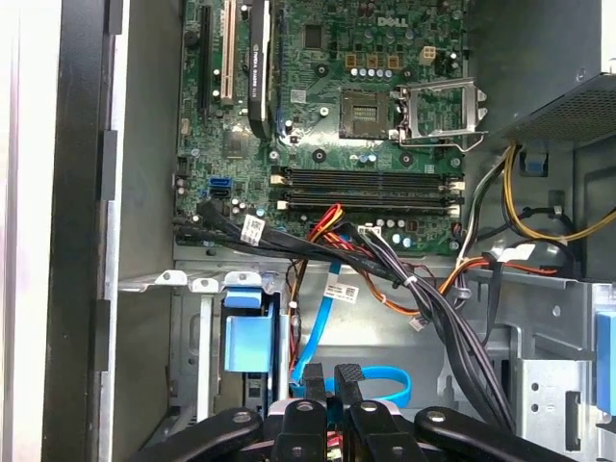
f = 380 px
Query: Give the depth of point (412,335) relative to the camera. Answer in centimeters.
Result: 34.0
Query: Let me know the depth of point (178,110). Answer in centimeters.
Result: 32.4
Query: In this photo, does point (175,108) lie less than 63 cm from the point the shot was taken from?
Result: yes
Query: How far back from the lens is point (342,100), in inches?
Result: 12.9
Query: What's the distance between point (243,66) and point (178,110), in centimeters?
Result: 6.7
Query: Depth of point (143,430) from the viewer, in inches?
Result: 10.1
